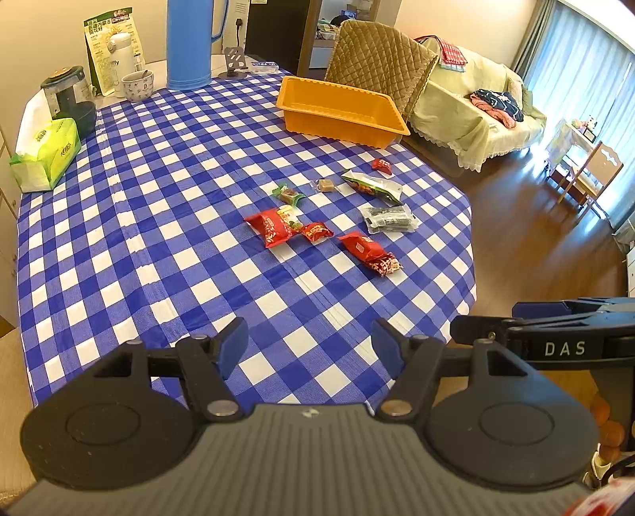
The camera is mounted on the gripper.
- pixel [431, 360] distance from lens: 8 centimeters.
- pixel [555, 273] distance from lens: 171 centimeters.
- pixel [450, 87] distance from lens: 201 centimeters.
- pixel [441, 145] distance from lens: 211 centimeters.
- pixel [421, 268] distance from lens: 41 centimeters.
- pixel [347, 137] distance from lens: 59 centimeters.
